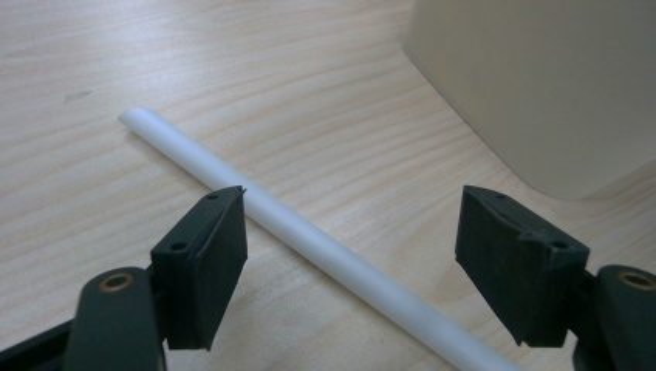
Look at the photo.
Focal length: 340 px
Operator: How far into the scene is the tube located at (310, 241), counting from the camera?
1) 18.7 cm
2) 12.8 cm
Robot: 2) 12.8 cm
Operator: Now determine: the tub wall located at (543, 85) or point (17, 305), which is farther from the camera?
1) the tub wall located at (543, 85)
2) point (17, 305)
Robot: 1) the tub wall located at (543, 85)
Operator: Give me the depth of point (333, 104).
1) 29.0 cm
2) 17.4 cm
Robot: 2) 17.4 cm
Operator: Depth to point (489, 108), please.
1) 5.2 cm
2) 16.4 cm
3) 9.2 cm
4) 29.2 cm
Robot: 2) 16.4 cm
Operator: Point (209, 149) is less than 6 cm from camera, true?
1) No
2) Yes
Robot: 1) No
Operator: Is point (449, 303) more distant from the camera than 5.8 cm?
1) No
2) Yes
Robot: 2) Yes
